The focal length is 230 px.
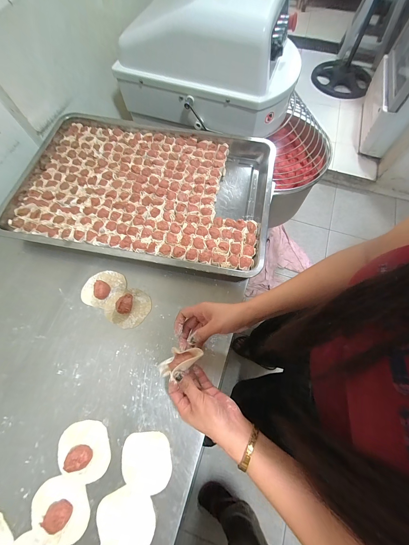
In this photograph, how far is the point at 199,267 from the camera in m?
0.456

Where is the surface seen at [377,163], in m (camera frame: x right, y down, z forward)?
(1.157, -0.735, 1.410)

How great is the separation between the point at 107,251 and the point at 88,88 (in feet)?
1.869

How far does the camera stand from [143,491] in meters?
0.387

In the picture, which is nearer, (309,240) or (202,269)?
(202,269)

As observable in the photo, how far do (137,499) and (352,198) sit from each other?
1809 millimetres

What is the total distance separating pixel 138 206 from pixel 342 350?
0.488 metres

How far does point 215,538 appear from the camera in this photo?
3.277 ft

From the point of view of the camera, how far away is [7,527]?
38.2cm

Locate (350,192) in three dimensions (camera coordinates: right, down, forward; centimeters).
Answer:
(102.4, -56.9, 150.2)

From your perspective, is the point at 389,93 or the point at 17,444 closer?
the point at 17,444

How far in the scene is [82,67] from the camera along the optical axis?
0.631 metres

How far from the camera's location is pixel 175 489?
38.8cm

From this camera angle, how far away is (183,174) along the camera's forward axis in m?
0.565

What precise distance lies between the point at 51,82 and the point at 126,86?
19.9 cm

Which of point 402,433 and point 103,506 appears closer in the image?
point 402,433

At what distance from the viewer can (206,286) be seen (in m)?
0.495

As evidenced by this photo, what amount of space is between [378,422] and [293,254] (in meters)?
1.303

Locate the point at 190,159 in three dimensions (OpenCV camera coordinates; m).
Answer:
(-0.033, -0.296, 0.571)

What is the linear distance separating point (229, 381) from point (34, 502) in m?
0.886

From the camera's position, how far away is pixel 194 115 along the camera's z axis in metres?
0.678

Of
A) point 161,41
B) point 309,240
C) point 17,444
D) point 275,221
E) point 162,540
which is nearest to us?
point 162,540

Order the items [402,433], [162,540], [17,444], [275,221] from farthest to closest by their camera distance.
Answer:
[275,221], [17,444], [162,540], [402,433]
